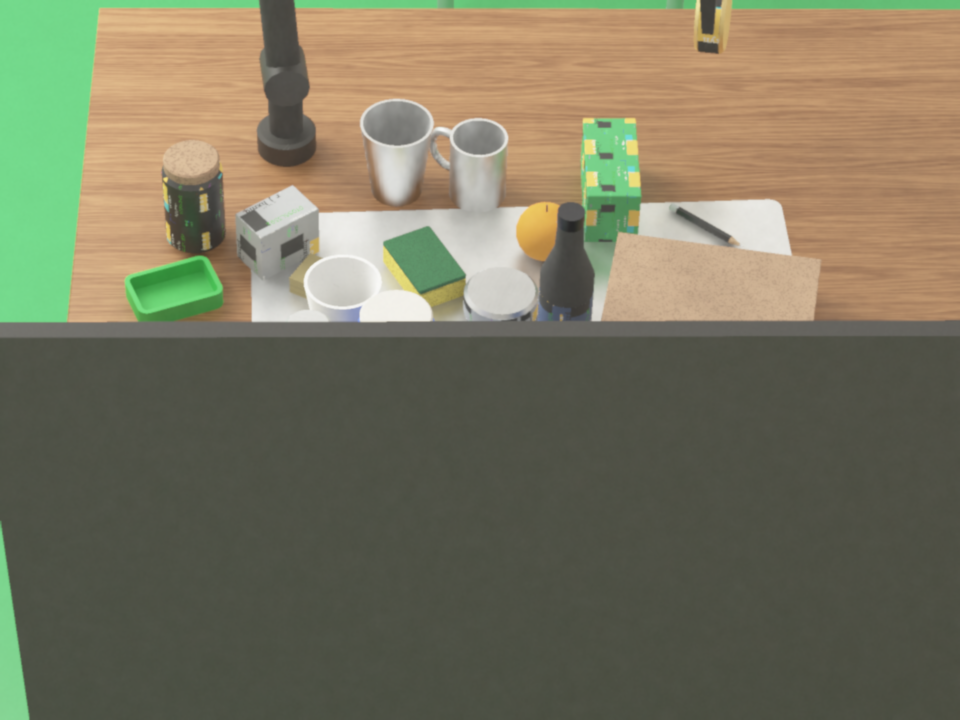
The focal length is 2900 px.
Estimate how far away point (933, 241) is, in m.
3.425
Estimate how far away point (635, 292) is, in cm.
327.3
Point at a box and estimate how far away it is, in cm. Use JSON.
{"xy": [610, 178], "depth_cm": 337.8}
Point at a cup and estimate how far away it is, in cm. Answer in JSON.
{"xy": [396, 149], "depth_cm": 336.4}
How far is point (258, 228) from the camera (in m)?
3.313
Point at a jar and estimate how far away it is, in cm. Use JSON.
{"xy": [193, 197], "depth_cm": 331.1}
